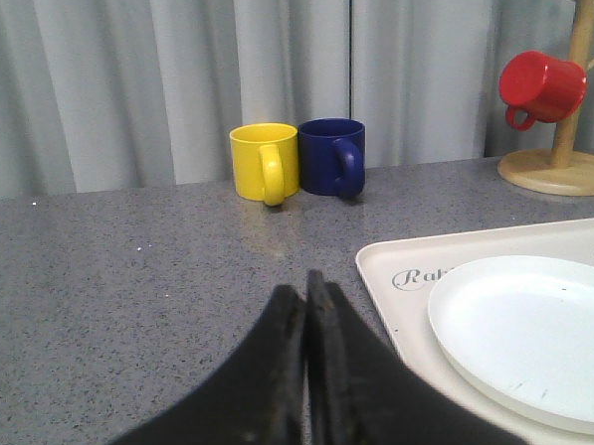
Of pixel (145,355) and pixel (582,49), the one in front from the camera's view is pixel (145,355).
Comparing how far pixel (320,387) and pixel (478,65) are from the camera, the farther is pixel (478,65).
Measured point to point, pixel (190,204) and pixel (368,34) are 32.1 cm apart.
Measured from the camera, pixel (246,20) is 61.0 cm away.
